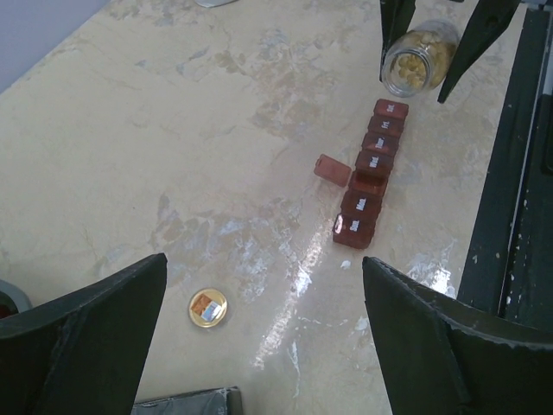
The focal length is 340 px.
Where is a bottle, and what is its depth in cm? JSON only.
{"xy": [417, 60], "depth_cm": 25.6}
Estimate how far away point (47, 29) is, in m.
0.56
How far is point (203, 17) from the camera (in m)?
0.58
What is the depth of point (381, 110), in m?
0.41
